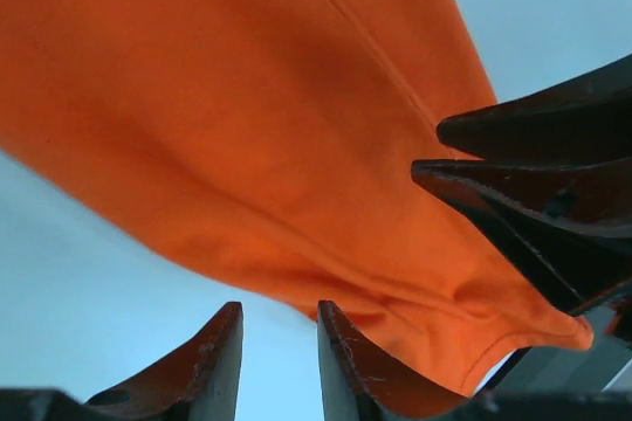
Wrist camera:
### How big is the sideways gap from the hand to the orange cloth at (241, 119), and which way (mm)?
17 left

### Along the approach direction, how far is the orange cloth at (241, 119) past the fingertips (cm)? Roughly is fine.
9

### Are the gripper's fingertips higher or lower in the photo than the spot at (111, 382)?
higher

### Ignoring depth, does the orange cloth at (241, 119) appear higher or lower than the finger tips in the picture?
higher

